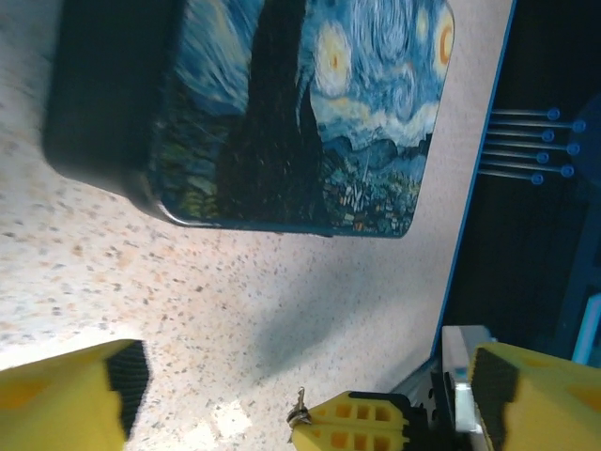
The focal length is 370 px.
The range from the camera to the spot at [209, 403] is 222 mm.
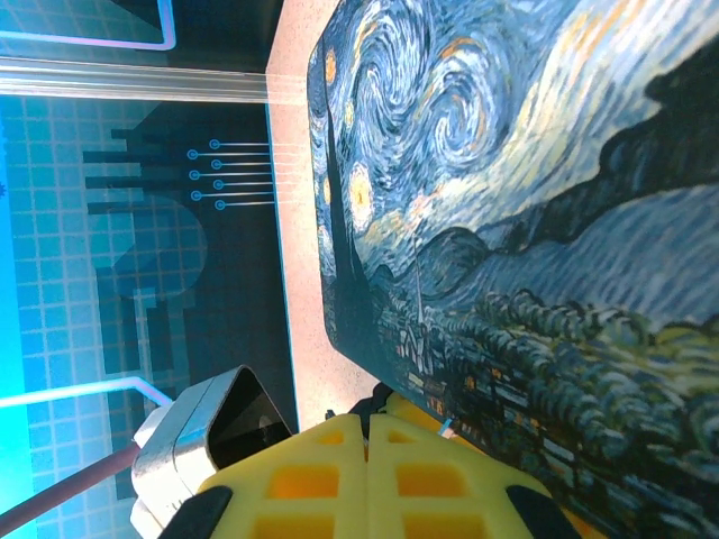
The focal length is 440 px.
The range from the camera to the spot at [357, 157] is 147 mm.
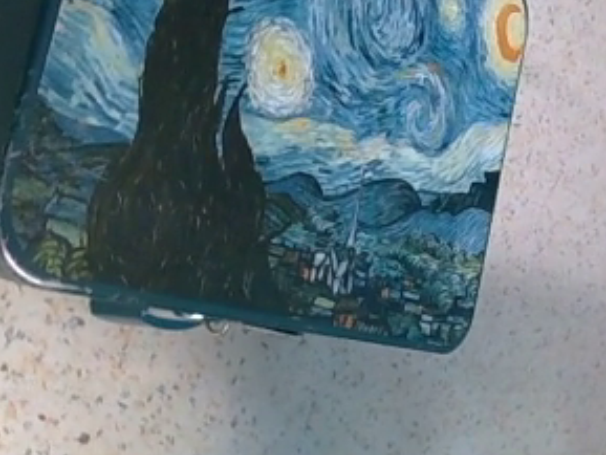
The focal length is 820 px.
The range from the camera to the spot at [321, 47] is 206 mm.
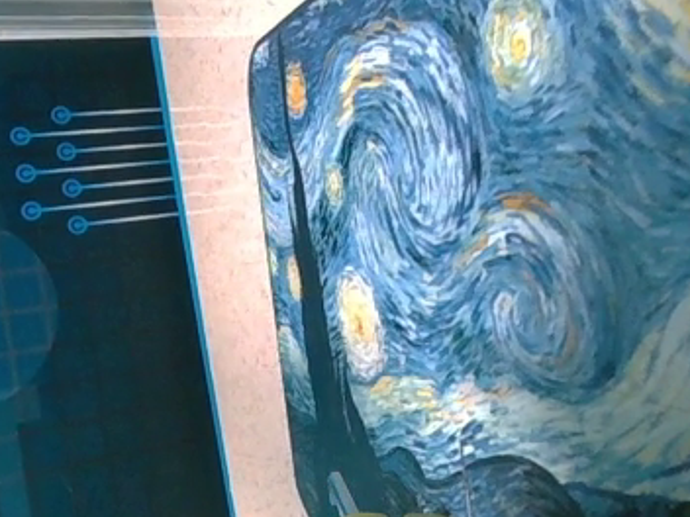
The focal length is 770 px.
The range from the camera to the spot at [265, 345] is 518 mm.
